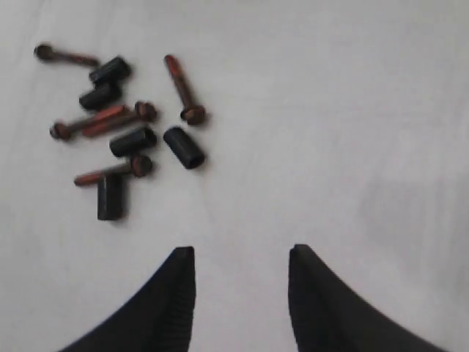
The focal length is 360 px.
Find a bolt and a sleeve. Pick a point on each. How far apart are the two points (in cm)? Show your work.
Bolt: pixel (182, 88), depth ~ 28.9 cm
Sleeve: pixel (184, 147), depth ~ 26.8 cm
Difference in the image plane ~ 4.8 cm
Depth difference = 28.9 - 26.8 = 2.1 cm
Distance = sqrt(difference in the image plane**2 + depth difference**2) = sqrt(4.8**2 + 2.1**2) = 5.2 cm
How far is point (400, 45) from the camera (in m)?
0.24
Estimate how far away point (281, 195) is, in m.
0.25
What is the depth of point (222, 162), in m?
0.27
